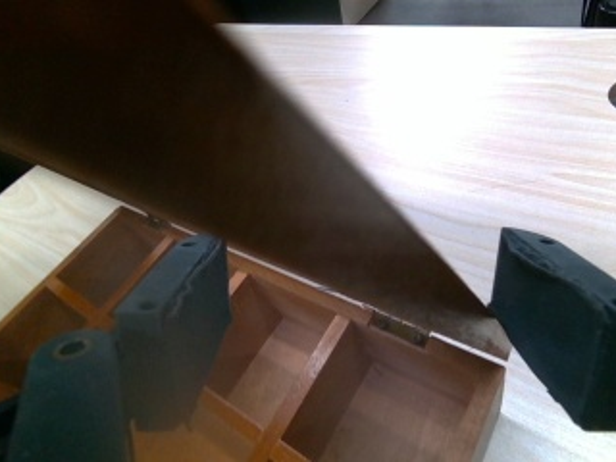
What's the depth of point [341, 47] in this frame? 45.0 cm
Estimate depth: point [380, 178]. 30.5 cm
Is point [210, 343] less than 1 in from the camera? No
